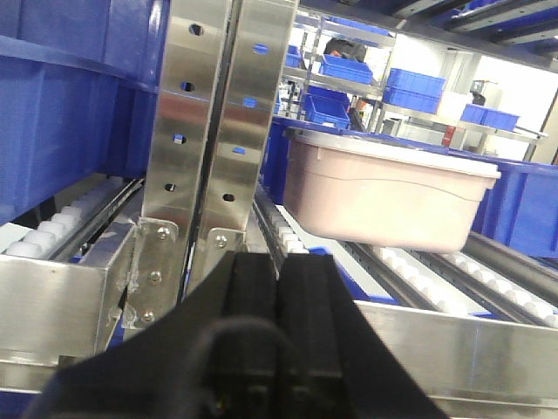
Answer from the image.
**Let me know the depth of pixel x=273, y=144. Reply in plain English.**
From where the picture was taken, pixel x=273, y=144 is about 0.844 m away.

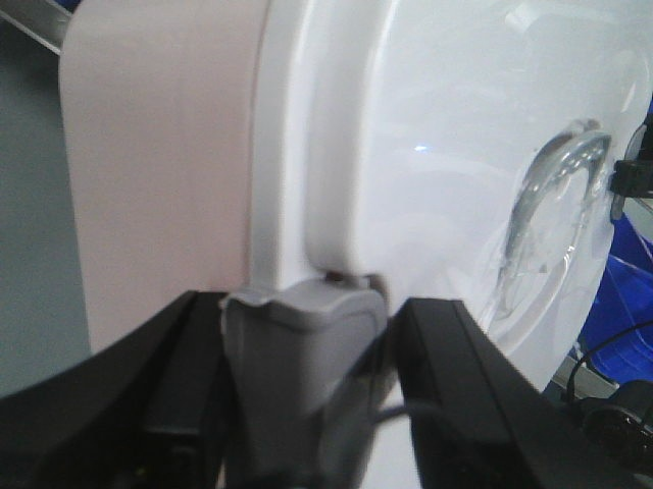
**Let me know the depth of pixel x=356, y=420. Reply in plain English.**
From where the picture was taken, pixel x=356, y=420 is about 0.109 m away.

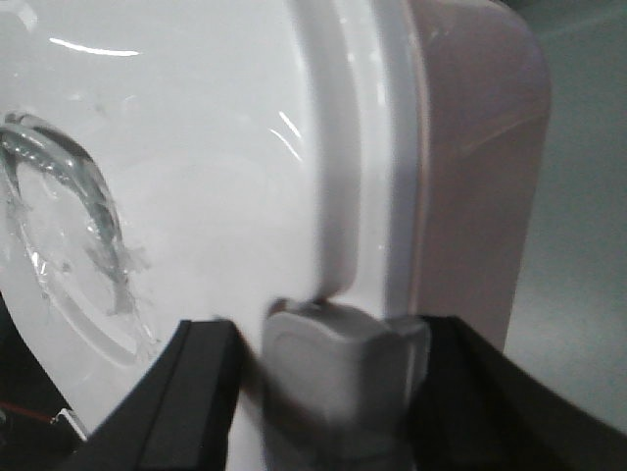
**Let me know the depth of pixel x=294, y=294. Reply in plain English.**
From where the picture was taken, pixel x=294, y=294 is about 0.099 m away.

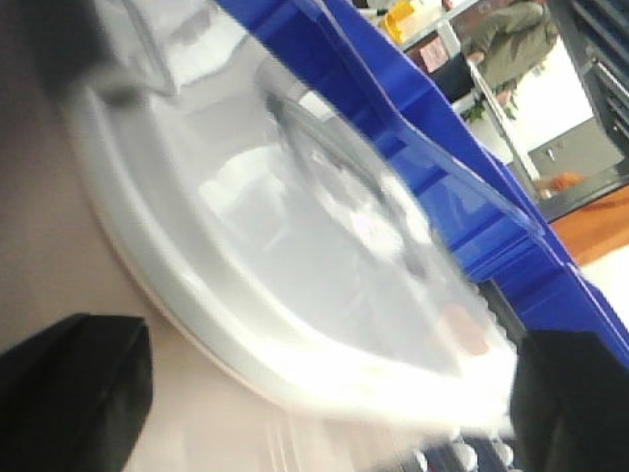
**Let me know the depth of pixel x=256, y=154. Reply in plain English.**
From where the picture was taken, pixel x=256, y=154 is about 0.265 m away.

